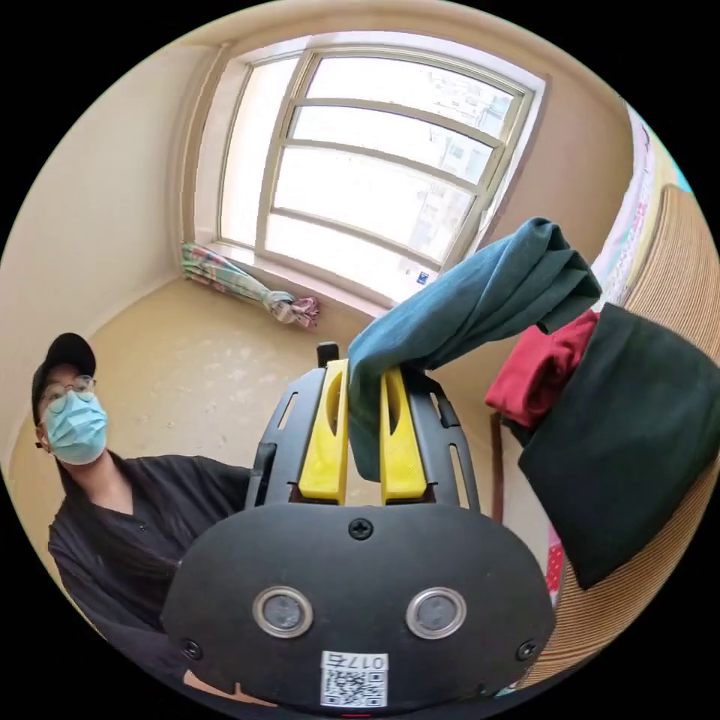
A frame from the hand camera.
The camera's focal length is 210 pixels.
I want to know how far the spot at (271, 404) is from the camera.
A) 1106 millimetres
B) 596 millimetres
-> A
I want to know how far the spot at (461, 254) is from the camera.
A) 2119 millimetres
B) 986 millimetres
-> B
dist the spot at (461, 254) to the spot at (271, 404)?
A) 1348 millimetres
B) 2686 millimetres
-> A
